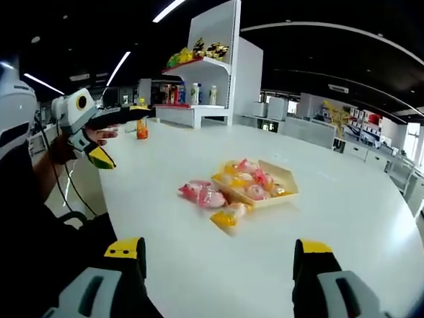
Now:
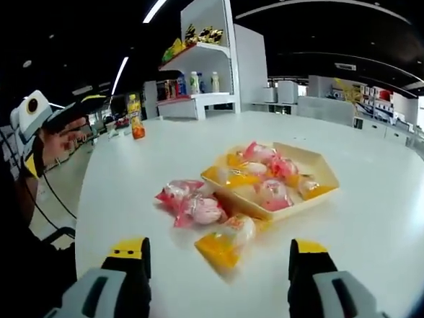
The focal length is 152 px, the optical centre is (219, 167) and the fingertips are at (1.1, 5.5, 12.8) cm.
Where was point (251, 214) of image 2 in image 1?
[242, 202]
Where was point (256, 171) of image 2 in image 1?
[246, 179]
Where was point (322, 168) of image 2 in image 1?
[289, 181]
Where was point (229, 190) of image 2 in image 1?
[230, 188]
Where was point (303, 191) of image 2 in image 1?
[274, 193]
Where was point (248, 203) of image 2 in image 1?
[241, 196]
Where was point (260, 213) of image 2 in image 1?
[248, 201]
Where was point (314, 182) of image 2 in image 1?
[282, 188]
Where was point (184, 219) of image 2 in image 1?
[203, 204]
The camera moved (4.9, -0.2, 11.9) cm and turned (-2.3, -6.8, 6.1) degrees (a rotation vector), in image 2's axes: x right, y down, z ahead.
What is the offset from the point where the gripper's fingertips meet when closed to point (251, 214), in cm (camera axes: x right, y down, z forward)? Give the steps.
In image 1: (242, 202)
Lens distortion: small
Corrected for the turn = (242, 202) rotated by (2.3, 6.8, -6.1) degrees = (264, 193)
Parallax in y = 193 − 214 = -21 px
Pixels from centre = 193 − 167 = 26 px
Depth = (focal length × move down − pixels from centre × move ahead) / parallax = (152 × (-0.2) − 26 × 11.9) / (-21) = (-30.4 − 309.4) / (-21) = -339.8 / (-21) = 16.2 cm
Right of the camera ≈ 3.5 cm
Down from the camera ≈ 5.2 cm
Offset = (right, down, depth) − fingertips = (3.5, 5.2, 16.2) − (1.1, 5.5, 12.8) = (2.4, -0.3, 3.4) cm
Between the fingers? no
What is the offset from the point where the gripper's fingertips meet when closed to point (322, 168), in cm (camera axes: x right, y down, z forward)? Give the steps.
In image 1: (289, 181)
Lens distortion: too large to triangulate
Estimated depth ≈ 21.1 cm
Right of the camera ≈ 17.1 cm
Down from the camera ≈ 0.1 cm
Offset = (right, down, depth) − fingertips = (17.1, 0.1, 21.1) − (1.1, 5.5, 12.8) = (16.0, -5.4, 8.3) cm
Between the fingers? no
